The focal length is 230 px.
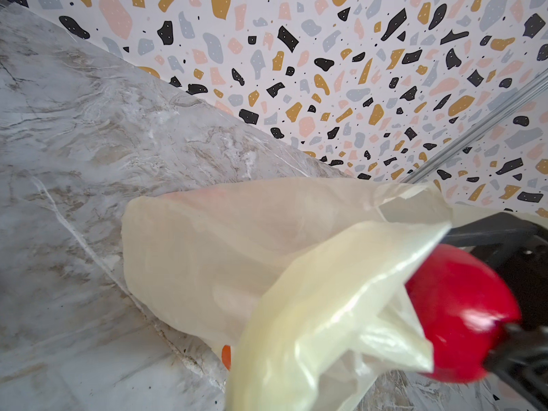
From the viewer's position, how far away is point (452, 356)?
0.337ft

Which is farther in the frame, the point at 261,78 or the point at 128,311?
the point at 261,78

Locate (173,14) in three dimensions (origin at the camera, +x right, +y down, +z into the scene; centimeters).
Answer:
(-20.0, -35.4, 45.8)

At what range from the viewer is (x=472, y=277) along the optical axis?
108mm

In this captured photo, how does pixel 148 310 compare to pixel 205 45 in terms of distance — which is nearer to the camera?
pixel 148 310

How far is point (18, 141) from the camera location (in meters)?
0.269

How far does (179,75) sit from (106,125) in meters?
0.250

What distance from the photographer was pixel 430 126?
772mm

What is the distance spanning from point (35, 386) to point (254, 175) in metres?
0.421

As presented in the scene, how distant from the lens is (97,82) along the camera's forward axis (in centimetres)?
39.5

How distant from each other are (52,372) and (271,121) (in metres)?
0.632

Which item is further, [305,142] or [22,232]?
[305,142]

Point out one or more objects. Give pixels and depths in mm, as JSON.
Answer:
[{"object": "glossy red apple", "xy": [460, 312], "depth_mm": 101}]

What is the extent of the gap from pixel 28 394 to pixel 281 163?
1.796 feet

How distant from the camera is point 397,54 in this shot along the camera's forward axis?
59.7cm

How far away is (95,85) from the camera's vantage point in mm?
388

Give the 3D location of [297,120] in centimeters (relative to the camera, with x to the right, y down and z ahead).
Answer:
(6.6, -22.9, 68.0)

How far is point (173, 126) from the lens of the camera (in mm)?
447
